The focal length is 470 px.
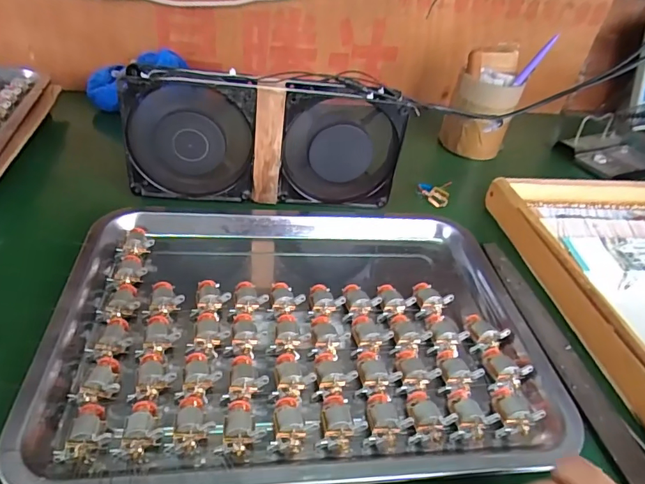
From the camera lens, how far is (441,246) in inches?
18.41

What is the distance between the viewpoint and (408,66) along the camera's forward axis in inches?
27.93

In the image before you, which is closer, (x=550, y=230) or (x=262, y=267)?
(x=550, y=230)

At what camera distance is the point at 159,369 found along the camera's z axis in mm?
307

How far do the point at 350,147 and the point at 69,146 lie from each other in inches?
15.76

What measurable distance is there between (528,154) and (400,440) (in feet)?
2.14

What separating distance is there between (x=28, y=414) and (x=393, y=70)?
0.62 meters

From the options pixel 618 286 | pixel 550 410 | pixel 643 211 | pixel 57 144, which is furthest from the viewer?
pixel 57 144

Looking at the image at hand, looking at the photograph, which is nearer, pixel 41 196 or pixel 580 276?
pixel 580 276

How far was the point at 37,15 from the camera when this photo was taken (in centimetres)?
58.6

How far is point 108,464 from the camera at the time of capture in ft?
0.93

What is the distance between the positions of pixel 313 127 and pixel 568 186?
300mm

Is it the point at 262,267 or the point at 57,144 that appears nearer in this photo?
the point at 262,267

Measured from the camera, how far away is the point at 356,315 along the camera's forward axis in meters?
0.37

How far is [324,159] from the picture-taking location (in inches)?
18.74

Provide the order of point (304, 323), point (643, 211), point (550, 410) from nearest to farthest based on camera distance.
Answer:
point (550, 410), point (304, 323), point (643, 211)

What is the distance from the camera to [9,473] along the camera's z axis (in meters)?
0.25

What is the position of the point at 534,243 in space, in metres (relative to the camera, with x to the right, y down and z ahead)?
(0.204, 0.002, 0.456)

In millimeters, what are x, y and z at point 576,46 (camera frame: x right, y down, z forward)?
(403, -309, 749)

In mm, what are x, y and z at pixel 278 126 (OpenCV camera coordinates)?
(-41, -108, 442)

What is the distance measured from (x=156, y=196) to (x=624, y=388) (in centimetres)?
44.1

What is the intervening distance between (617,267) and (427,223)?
0.18m

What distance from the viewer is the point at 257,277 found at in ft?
1.83
